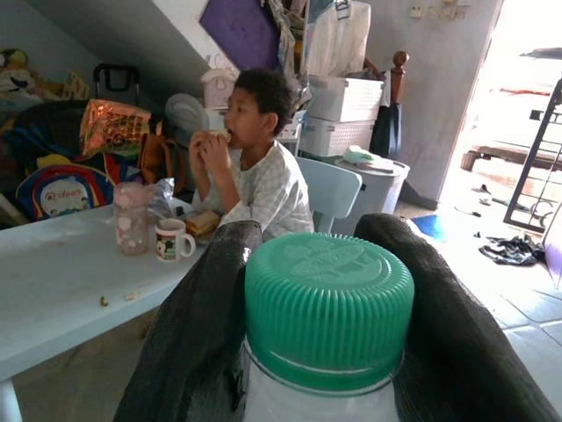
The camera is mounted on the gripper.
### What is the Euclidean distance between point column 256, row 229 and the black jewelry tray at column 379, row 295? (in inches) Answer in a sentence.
I can't see the black jewelry tray here.

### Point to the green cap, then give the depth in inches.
column 327, row 303, 2.4 inches

